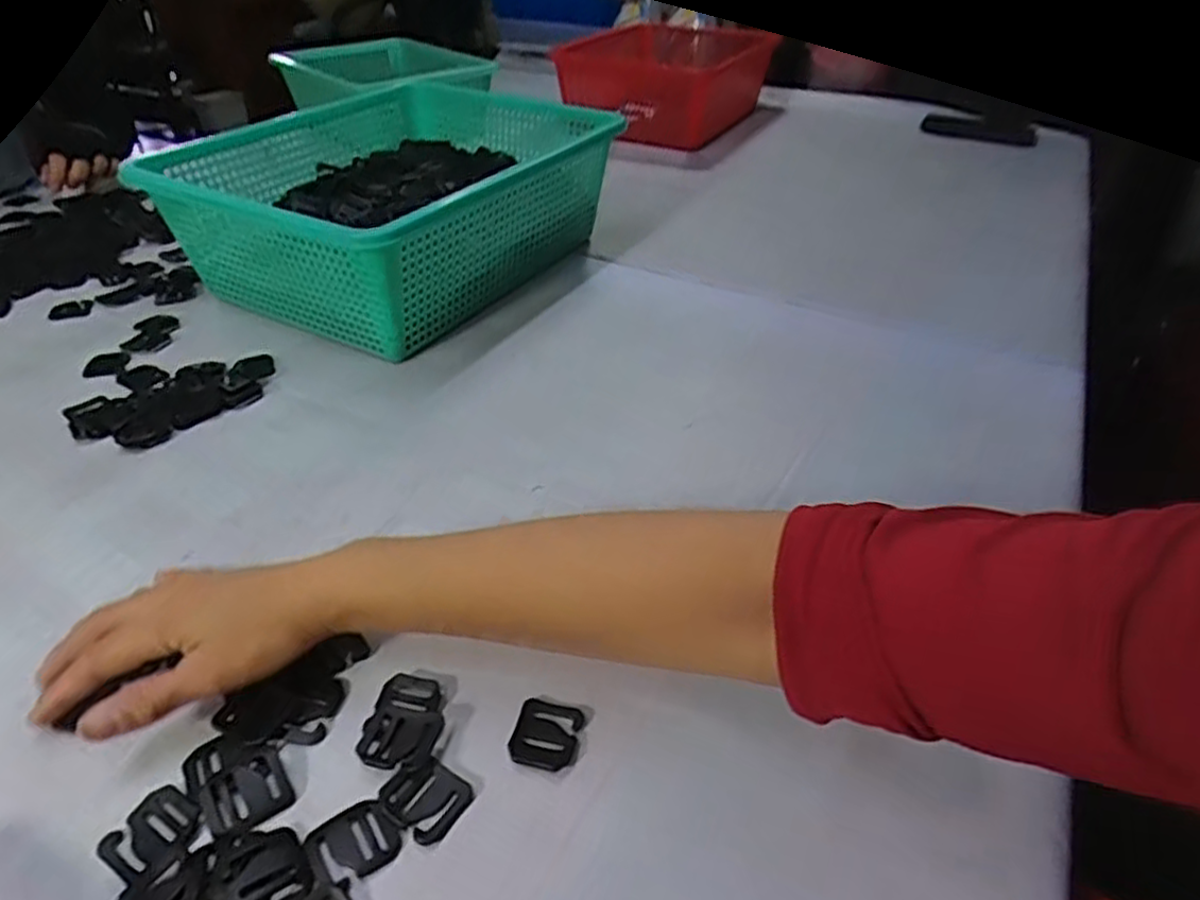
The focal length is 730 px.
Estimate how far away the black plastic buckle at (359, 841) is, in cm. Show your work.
Opposite edges: (315, 875), (398, 826)
Physical size ~ 4.1 cm
Size in the image = sqrt((398 - 315)**2 + (875 - 826)**2) = 96 px
Distance from the camera = focal length * physical size / size in the image = 730 * 4.1 / 96 = 31.2 cm
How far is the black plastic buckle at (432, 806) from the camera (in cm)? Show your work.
Opposite edges: (397, 772), (454, 824)
Physical size ~ 3.4 cm
Size in the image = sqrt((454 - 397)**2 + (824 - 772)**2) = 77 px
Distance from the camera = focal length * physical size / size in the image = 730 * 3.4 / 77 = 32.2 cm
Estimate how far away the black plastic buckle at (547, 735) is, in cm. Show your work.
Opposite edges: (557, 702), (536, 769)
Physical size ~ 3.3 cm
Size in the image = sqrt((557 - 536)**2 + (769 - 702)**2) = 70 px
Distance from the camera = focal length * physical size / size in the image = 730 * 3.3 / 70 = 34.4 cm
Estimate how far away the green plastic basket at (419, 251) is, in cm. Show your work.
Opposite edges: (176, 242), (626, 122)
Physical size ~ 46.1 cm
Size in the image = sqrt((626 - 176)**2 + (242 - 122)**2) = 466 px
Distance from the camera = focal length * physical size / size in the image = 730 * 46.1 / 466 = 72.2 cm
